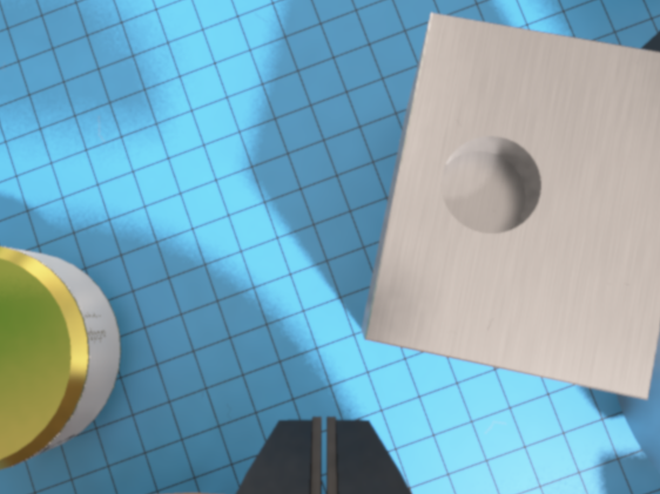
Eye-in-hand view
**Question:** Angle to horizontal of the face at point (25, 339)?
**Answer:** 0 degrees

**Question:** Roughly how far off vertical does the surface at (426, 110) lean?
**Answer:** 90 degrees

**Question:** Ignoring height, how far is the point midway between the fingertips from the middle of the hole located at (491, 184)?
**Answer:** 74mm

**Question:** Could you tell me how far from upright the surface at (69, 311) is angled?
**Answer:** 45 degrees

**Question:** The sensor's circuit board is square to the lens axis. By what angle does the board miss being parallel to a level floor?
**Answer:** 8 degrees

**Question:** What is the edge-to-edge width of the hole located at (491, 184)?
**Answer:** 28mm

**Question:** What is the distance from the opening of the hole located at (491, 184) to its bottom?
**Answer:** 14mm

